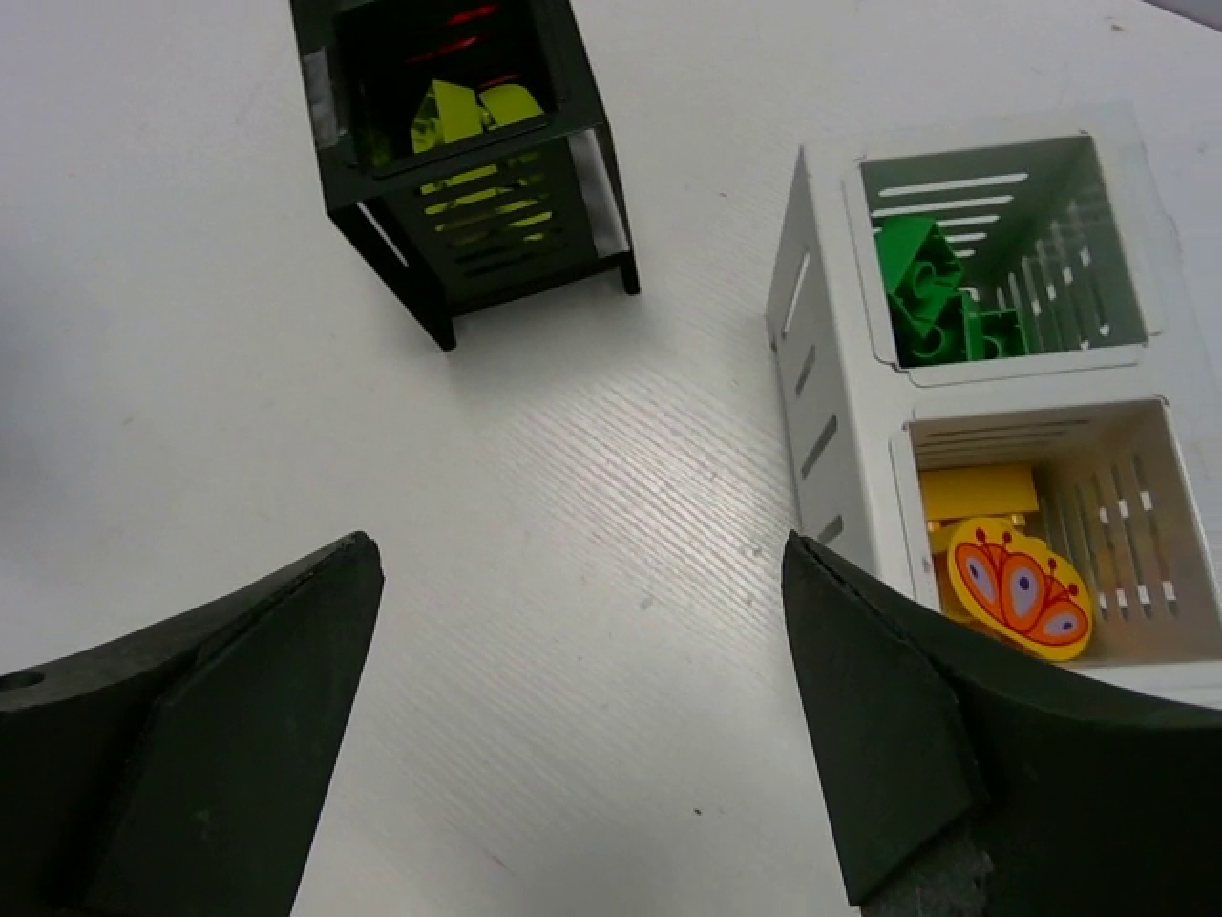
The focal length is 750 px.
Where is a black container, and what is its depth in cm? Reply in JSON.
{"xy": [464, 256], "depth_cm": 33.7}
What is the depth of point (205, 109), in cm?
45.2
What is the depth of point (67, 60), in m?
0.476
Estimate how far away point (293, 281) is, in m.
0.414
